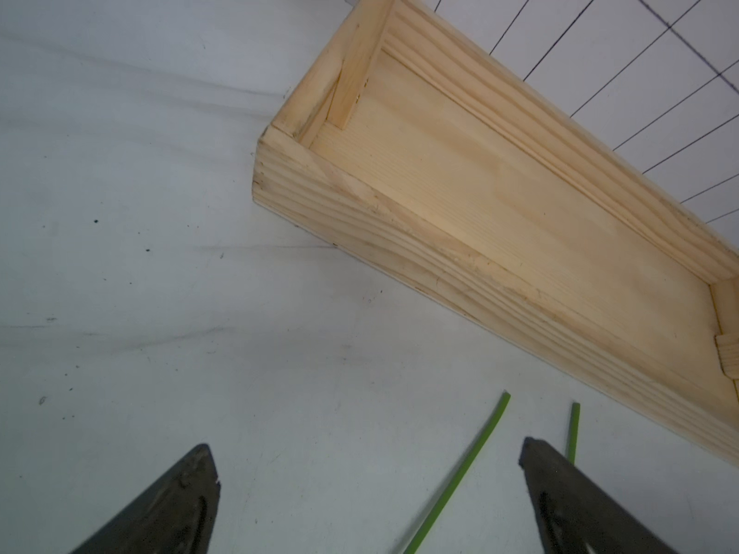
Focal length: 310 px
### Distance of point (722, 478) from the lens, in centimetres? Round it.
30 cm from the camera.

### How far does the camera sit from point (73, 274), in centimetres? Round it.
Its depth is about 15 cm.

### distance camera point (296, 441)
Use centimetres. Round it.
The depth is 17 cm.

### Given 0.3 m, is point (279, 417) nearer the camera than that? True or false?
True

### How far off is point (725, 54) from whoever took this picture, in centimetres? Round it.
Estimated at 30 cm.

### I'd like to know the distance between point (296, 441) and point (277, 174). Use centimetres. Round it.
About 14 cm.

